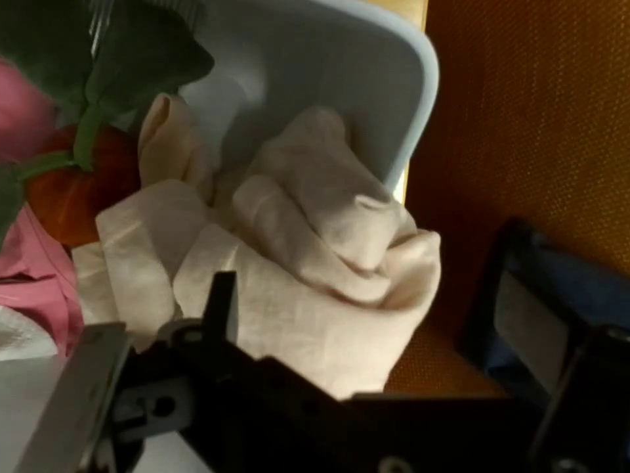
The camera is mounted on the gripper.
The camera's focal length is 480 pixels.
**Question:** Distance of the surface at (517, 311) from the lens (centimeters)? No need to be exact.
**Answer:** ~15 cm

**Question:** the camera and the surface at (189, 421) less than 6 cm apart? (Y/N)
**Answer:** N

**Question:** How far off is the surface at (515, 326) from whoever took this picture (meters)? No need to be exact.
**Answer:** ~0.15 m

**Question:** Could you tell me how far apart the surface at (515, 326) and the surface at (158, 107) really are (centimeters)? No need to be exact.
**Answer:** ~22 cm

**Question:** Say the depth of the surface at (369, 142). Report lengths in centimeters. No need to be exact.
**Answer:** ~20 cm

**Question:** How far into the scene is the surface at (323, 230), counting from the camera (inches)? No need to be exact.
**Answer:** ~7 in

